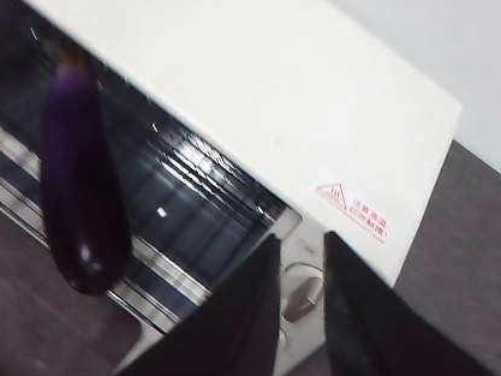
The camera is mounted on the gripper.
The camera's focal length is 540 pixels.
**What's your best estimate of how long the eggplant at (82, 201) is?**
16.5 centimeters

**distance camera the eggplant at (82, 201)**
37.2 centimeters

